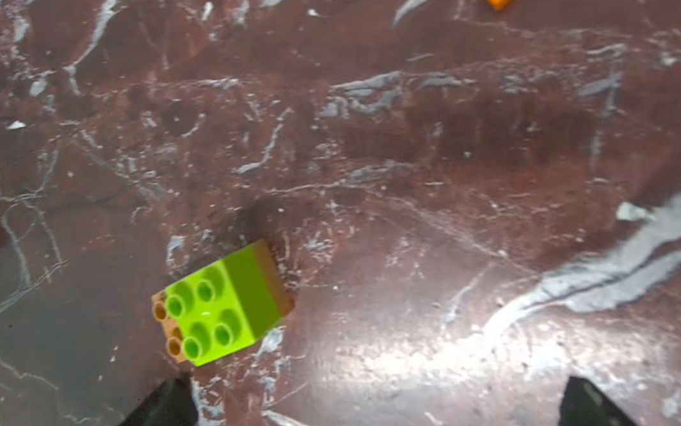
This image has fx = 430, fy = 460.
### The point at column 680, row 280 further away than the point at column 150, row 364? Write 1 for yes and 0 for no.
0

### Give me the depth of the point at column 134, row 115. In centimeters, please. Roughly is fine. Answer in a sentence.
The z-distance from the camera to the point at column 134, row 115 is 21 centimetres.

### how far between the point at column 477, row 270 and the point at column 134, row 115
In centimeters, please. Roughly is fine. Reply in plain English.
Straight-line distance, the point at column 477, row 270 to the point at column 134, row 115: 17 centimetres.

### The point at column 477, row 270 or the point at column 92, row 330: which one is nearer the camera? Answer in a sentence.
Between the point at column 477, row 270 and the point at column 92, row 330, the one more in the foreground is the point at column 477, row 270.

